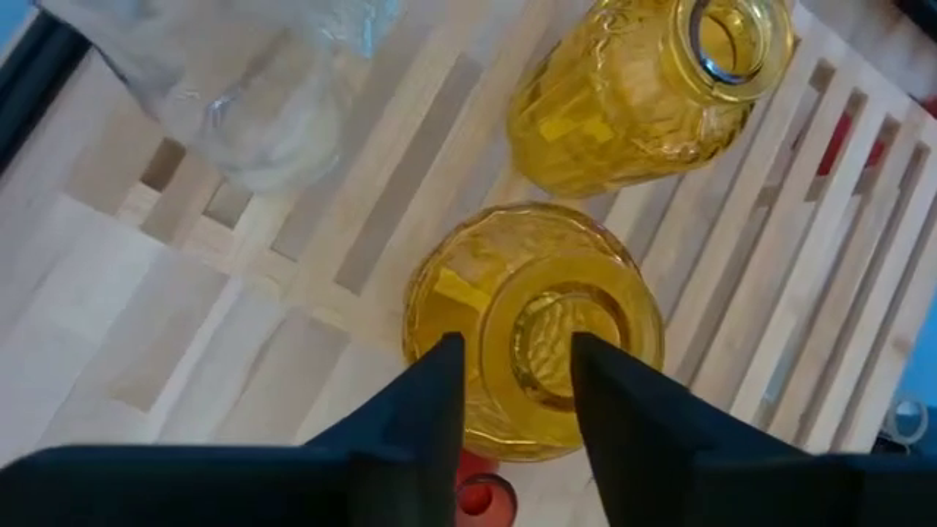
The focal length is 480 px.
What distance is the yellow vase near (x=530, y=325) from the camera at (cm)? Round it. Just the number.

11

